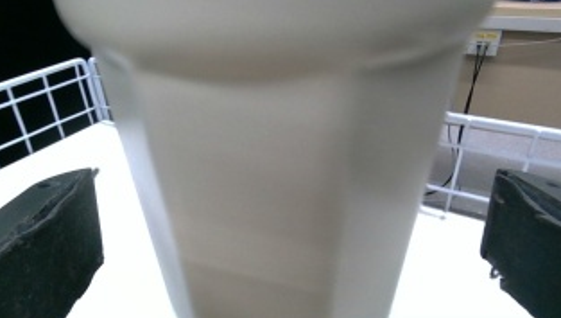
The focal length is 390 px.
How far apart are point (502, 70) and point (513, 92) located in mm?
79

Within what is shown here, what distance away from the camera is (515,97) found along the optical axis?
1.288 metres

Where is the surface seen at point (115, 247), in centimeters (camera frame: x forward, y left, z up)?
(18.1, 7.9, -4.2)

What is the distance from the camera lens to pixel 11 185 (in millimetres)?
230

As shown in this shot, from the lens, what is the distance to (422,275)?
0.165 meters

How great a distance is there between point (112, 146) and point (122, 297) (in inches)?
5.70

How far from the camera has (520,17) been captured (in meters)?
1.163

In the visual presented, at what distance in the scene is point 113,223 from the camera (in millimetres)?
196

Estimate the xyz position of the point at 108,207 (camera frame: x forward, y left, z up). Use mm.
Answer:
(209, 95, -27)

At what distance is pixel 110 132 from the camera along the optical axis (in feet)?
0.960

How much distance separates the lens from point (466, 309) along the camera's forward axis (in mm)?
150

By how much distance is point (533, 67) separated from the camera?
1.227m

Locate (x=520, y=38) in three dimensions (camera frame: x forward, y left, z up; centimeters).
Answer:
(120.6, -72.1, 36.2)

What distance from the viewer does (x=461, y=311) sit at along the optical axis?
15.0 cm
